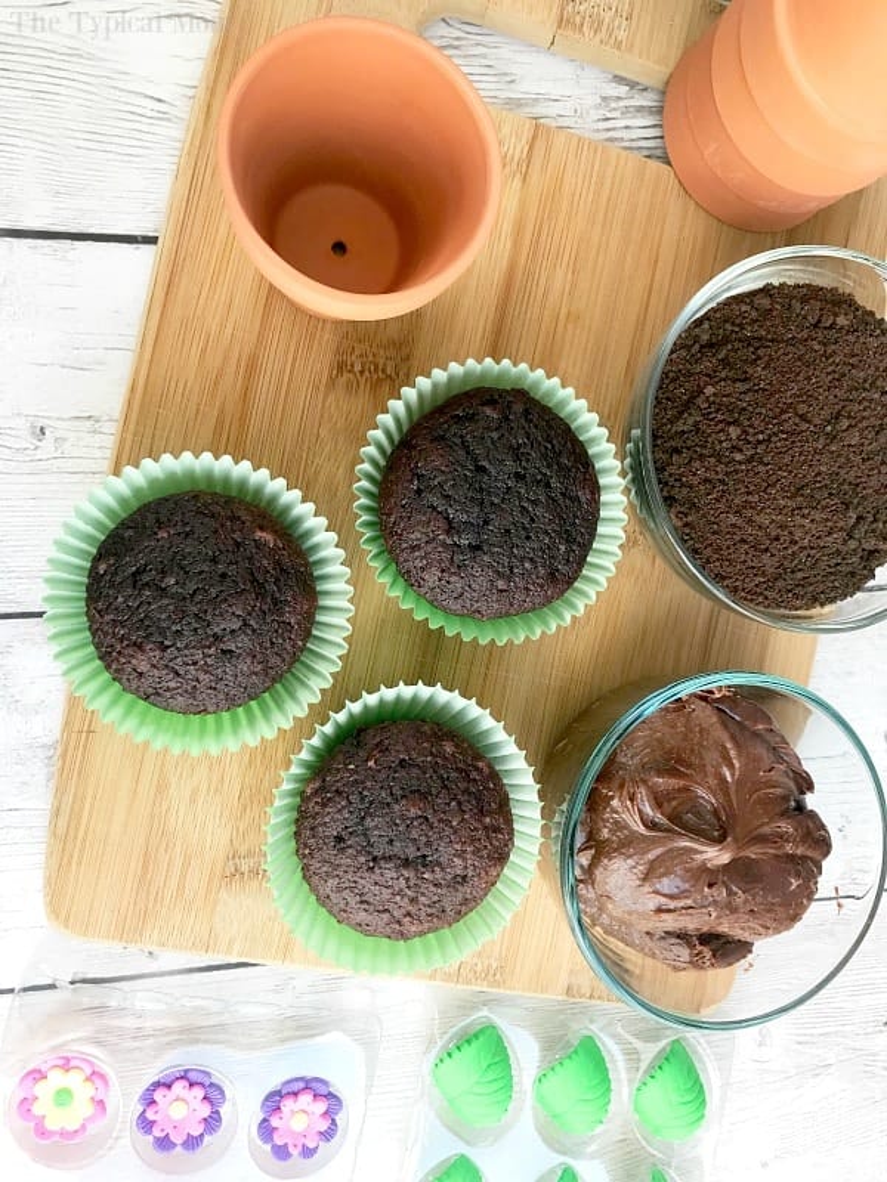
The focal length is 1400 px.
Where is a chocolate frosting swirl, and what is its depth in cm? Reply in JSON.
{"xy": [699, 835], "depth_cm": 32.0}
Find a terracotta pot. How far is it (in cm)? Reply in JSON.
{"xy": [357, 167], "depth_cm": 34.3}
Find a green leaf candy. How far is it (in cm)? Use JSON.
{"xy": [476, 1077], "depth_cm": 37.4}
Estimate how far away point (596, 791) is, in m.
0.33
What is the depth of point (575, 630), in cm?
35.3
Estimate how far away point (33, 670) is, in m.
0.39
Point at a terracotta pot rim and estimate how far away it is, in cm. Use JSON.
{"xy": [296, 277], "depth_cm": 29.8}
